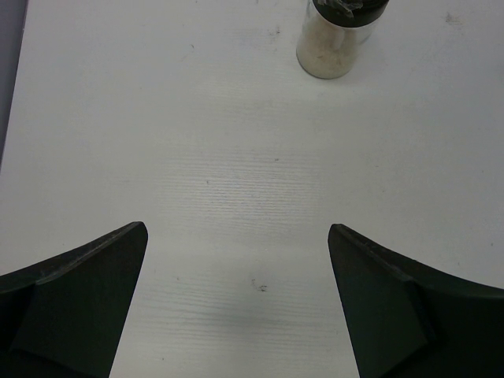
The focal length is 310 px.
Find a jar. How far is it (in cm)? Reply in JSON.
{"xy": [339, 25], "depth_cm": 24.3}
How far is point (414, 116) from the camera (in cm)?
32.0
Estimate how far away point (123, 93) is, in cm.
32.9
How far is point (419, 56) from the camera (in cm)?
32.9
